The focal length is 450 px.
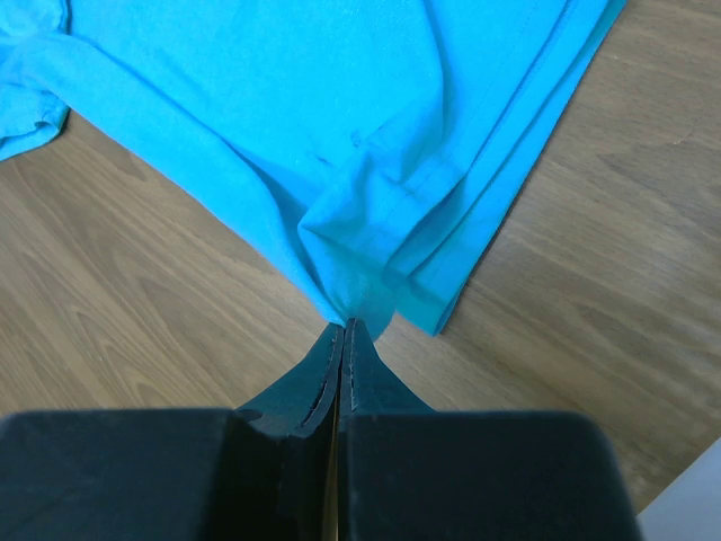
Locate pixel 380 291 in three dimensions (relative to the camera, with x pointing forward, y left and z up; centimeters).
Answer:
(20.6, -0.8, -0.8)

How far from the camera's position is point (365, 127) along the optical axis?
229 mm

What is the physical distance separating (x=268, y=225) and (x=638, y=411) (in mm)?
195

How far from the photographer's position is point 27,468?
31 millimetres

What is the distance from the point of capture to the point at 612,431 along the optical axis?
0.181 meters

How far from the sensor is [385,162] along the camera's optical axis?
21.0 centimetres

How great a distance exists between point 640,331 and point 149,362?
30.2 centimetres

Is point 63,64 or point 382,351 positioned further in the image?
point 63,64

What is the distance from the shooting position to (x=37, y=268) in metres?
0.388

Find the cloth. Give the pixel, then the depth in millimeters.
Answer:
(338, 114), 238 millimeters

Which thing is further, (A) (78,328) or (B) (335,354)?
(A) (78,328)

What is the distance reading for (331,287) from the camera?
7.70 inches

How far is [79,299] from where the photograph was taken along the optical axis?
358 millimetres

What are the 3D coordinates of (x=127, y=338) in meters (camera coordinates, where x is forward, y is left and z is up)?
(0.328, 0.174, -0.048)

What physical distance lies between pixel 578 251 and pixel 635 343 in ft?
0.141

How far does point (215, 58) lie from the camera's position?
0.923ft

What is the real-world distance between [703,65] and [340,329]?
17.1 centimetres

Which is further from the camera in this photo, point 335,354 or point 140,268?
point 140,268
